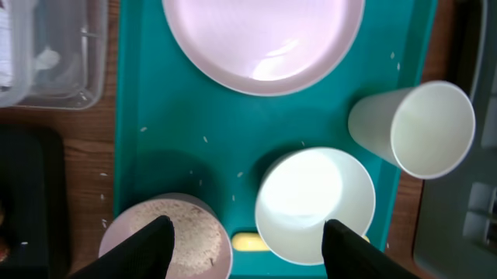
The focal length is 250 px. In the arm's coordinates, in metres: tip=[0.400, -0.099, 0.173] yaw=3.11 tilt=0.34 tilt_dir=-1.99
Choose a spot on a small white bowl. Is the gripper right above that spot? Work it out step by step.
Small white bowl: pixel (316, 190)
Going straight down, the gripper lands at: (226, 148)
Gap right in the picture: about 0.099 m
Gap up in the picture: about -0.047 m
Picture right, in the arm's axes = (cos(yaw), sin(yaw)) = (cos(3.11), sin(3.11)) = (-1.000, 0.032)
Picture up, in the arm's axes = (-sin(yaw), cos(yaw)) = (-0.032, -1.000)
Move = gap right * picture right + gap up * picture up = 0.099 * (-1.000, 0.032) + (-0.047) * (-0.032, -1.000) = (-0.097, 0.050) m
Target = tip + move = (0.400, -0.099) + (-0.097, 0.050) = (0.303, -0.049) m
Distance to move = sqrt((-0.097)^2 + 0.050^2) = 0.109 m
Lined up (within 0.02 m)? 0.109 >= 0.02, so no
